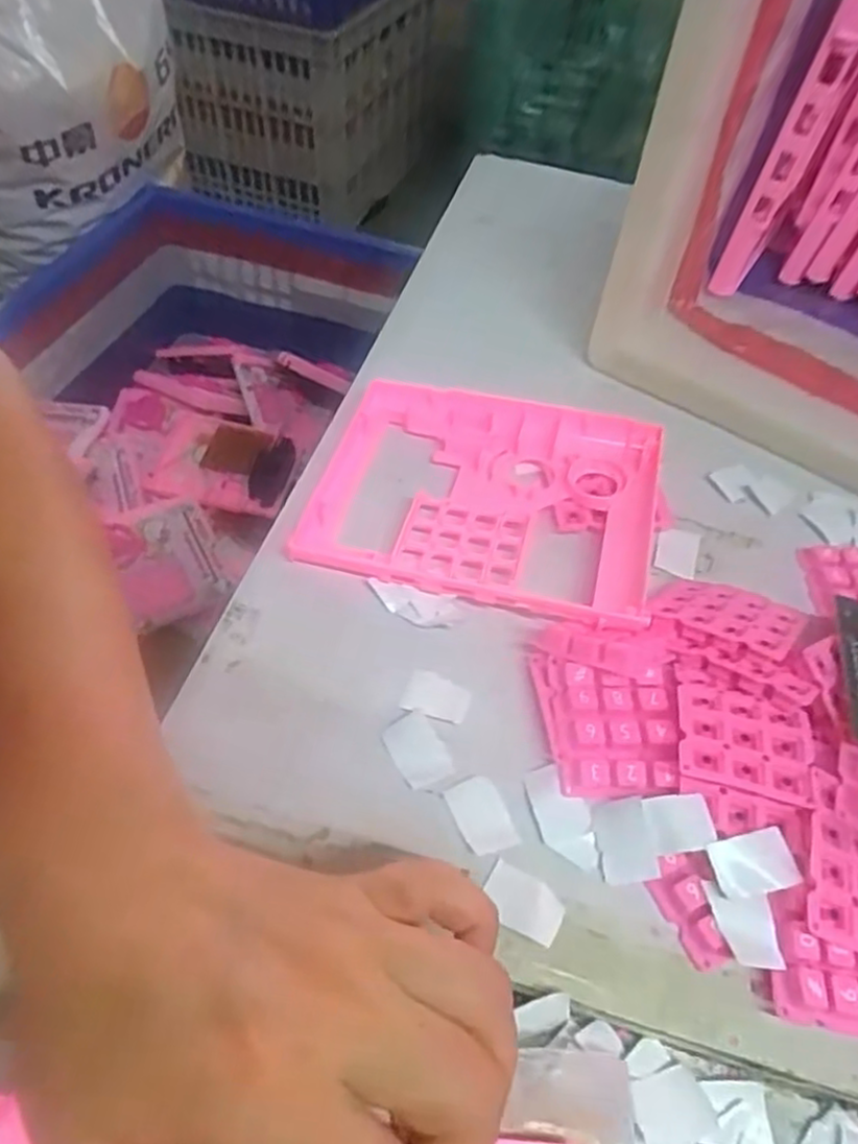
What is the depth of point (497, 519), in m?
0.36
